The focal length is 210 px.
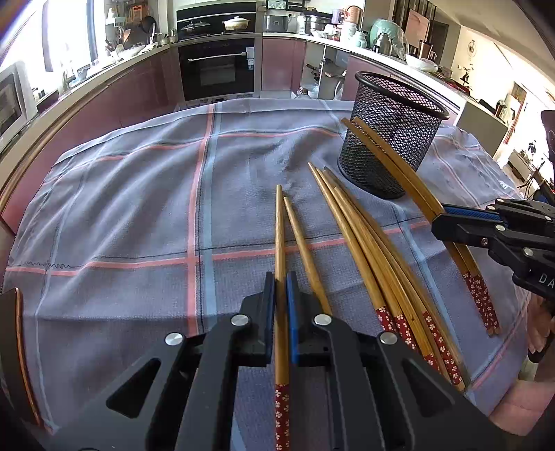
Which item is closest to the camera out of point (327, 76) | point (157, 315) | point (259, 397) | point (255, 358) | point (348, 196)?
point (255, 358)

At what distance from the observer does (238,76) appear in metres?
1.818

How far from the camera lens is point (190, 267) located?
13.1cm

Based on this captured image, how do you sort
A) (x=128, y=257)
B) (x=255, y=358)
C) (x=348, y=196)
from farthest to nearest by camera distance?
(x=348, y=196)
(x=128, y=257)
(x=255, y=358)

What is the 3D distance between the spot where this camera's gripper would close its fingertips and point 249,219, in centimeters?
5.2

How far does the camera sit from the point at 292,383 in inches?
3.64

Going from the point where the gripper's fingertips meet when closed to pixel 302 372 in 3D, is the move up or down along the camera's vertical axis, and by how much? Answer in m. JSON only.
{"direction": "down", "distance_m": 0.047}

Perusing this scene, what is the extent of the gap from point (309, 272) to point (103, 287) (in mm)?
149

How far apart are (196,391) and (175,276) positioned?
0.095m

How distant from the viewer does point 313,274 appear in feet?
0.436

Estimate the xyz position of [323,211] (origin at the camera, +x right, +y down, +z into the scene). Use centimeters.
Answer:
(3.6, -1.0, 16.9)

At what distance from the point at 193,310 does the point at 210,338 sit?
5.4 cm

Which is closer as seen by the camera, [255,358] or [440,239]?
[255,358]

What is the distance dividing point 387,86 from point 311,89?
1.815 metres

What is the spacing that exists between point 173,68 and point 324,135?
7.174 feet

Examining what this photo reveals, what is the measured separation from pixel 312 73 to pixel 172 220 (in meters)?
2.028

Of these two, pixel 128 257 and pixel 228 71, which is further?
pixel 228 71

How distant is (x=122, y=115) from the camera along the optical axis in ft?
2.309

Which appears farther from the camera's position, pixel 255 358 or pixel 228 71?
pixel 228 71

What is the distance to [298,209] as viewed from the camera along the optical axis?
0.169m

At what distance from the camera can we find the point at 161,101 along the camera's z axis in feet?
4.435

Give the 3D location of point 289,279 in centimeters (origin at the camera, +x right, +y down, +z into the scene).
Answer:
(0.5, 3.0, 11.2)

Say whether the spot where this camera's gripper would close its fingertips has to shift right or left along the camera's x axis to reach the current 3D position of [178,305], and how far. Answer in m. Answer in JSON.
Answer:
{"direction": "left", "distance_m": 0.061}

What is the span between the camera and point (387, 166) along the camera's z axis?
12.8cm

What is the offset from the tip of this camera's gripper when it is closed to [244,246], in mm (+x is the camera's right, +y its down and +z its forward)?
(-24, -19, 13)

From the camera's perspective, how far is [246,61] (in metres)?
1.682

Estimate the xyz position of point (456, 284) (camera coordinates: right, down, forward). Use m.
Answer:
(0.152, 0.052, 0.131)
